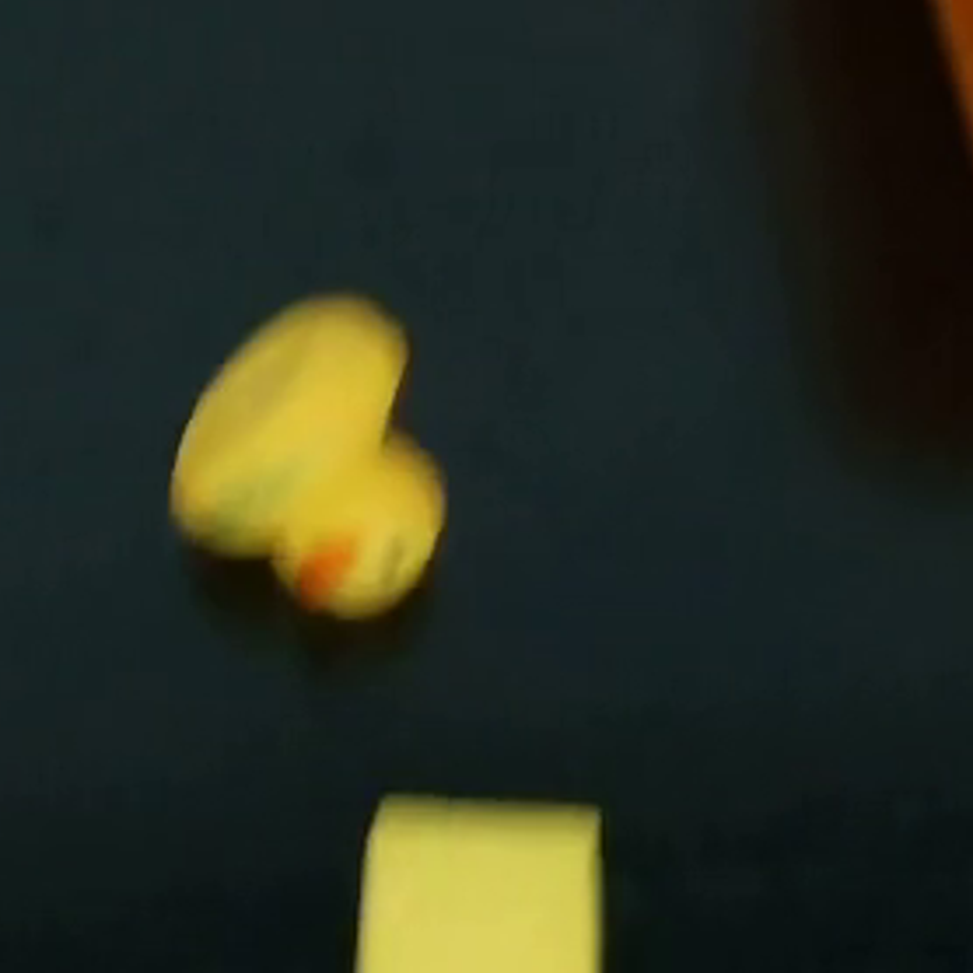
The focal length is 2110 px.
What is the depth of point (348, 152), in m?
0.451
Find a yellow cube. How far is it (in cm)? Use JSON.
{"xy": [481, 894], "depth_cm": 33.9}
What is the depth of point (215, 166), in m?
0.445
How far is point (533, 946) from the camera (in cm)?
33.6
